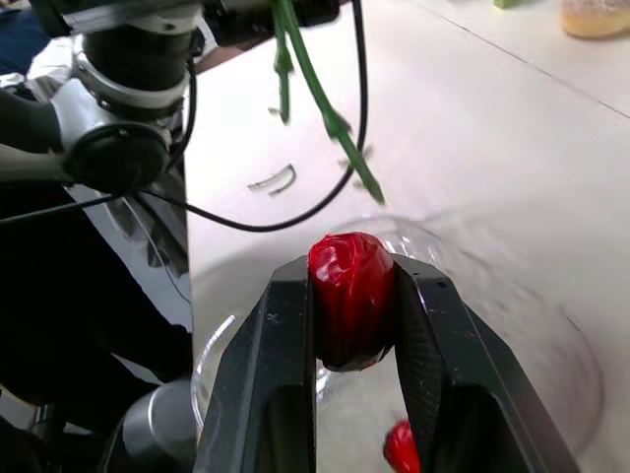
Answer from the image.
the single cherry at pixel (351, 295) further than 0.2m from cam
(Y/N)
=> N.
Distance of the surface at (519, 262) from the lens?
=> 0.254m.
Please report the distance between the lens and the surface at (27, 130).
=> 0.238m.
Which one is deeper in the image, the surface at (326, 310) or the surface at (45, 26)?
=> The surface at (45, 26).
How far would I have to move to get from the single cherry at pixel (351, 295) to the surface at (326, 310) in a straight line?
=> 0.006m.
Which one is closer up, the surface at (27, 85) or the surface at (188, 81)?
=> The surface at (188, 81).
